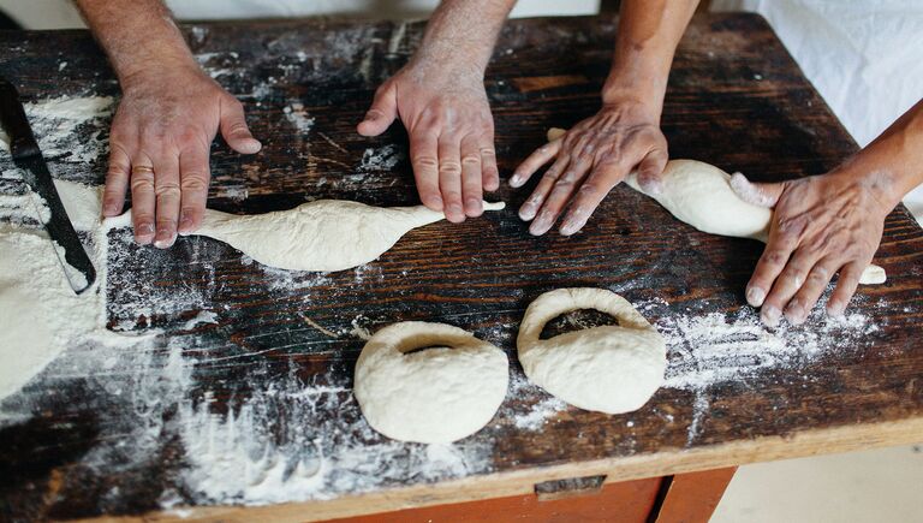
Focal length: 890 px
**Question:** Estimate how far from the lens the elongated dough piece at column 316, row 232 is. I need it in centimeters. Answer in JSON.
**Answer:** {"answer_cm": 90.7}

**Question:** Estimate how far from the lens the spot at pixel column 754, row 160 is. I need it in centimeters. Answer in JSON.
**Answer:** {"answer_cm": 104.4}

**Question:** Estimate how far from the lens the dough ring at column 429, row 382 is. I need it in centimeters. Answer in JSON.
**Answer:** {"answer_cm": 80.7}

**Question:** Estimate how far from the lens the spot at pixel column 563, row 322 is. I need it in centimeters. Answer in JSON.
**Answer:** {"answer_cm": 88.1}

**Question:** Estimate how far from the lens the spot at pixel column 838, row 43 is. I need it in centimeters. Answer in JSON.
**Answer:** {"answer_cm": 117.5}

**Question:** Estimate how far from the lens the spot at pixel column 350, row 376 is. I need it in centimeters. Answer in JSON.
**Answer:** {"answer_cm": 83.1}

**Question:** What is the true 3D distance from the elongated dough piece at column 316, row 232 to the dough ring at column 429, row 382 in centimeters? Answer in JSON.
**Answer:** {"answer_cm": 20.8}

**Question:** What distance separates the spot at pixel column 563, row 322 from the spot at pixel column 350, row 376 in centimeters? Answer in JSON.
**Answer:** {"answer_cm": 21.5}

